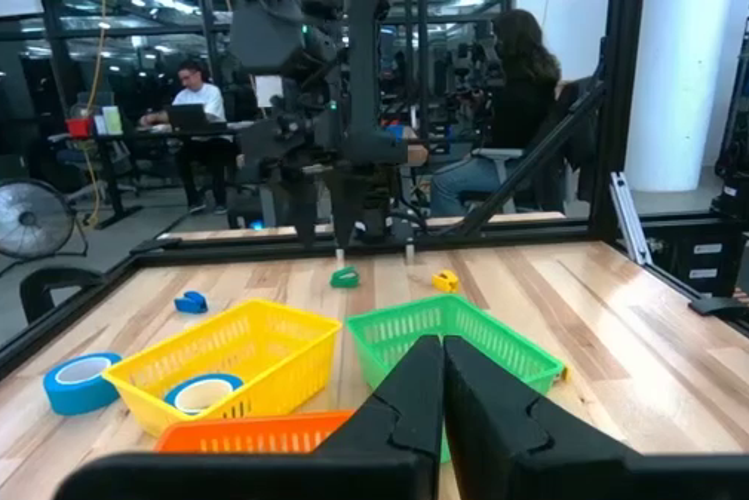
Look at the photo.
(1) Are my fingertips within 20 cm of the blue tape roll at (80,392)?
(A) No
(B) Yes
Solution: A
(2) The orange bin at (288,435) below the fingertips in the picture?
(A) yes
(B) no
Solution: A
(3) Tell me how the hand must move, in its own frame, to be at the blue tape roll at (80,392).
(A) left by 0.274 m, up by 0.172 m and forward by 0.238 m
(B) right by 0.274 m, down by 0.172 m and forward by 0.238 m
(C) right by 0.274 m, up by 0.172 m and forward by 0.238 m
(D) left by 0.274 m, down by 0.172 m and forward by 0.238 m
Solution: D
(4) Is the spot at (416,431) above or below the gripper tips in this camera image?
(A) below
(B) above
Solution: A
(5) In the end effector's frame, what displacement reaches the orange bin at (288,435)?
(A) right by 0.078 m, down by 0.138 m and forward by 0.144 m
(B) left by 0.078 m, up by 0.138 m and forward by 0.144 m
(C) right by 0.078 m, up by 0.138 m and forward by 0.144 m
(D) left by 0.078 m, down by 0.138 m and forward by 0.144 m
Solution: D
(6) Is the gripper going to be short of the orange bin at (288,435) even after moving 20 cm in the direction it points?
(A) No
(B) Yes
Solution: A
